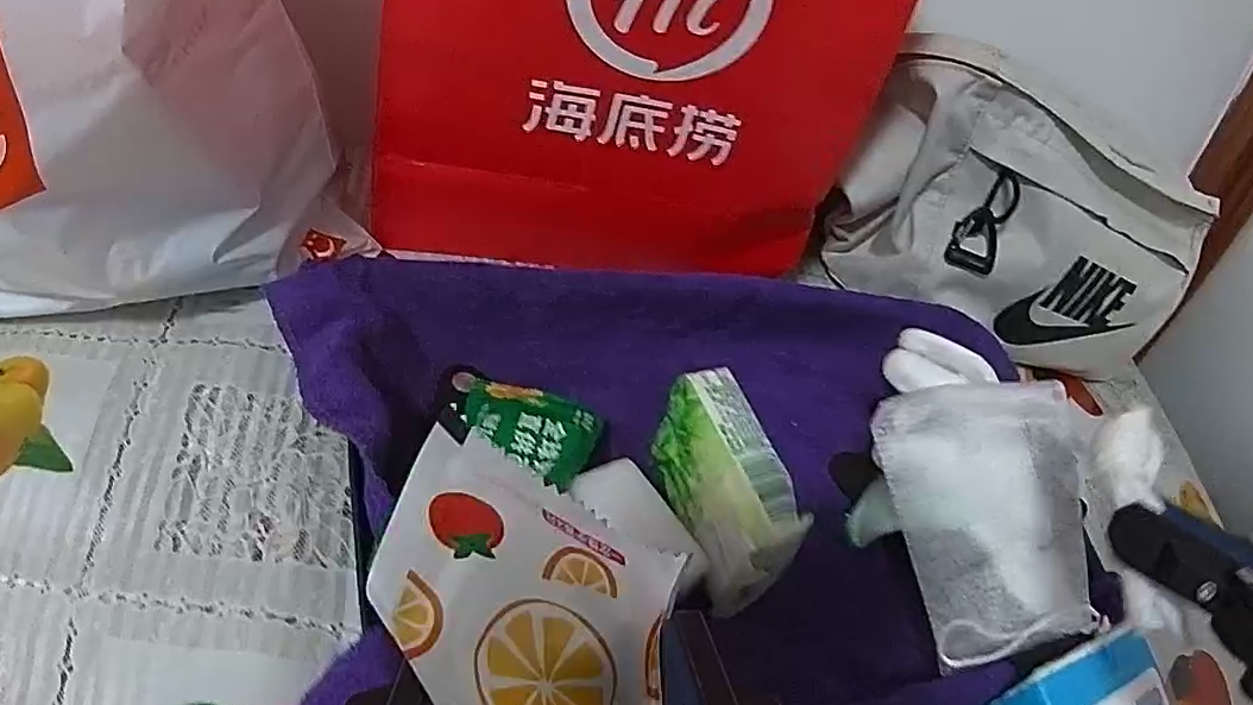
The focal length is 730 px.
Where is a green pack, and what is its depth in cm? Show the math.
Location: (718, 477)
Edges: (682, 376), (770, 585)
Span in the image = √((770 - 682)² + (585 - 376)²) = 227 px
Physical span ≈ 7.9 cm
Depth = focal length × physical span / span in the image = 730 × 7.9 / 227 = 25.4 cm
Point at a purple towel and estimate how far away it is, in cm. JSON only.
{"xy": [596, 337], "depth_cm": 32.2}
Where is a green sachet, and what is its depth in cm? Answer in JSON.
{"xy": [528, 428], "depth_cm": 25.7}
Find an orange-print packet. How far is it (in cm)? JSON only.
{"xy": [535, 654], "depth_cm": 10.5}
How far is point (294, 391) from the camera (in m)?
0.284
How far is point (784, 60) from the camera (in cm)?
27.7
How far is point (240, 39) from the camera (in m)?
0.223
